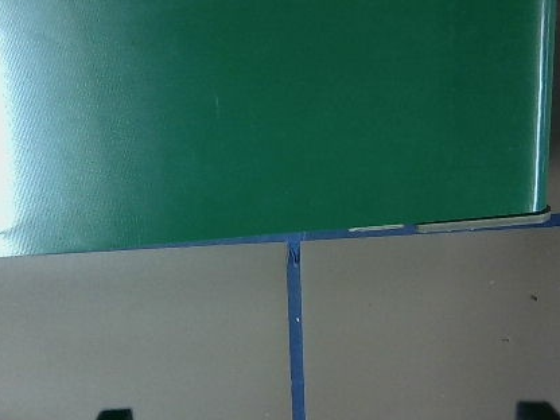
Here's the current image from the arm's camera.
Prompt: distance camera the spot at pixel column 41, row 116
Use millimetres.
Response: 344

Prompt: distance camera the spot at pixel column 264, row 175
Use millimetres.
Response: 358

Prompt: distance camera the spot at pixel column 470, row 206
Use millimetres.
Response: 365

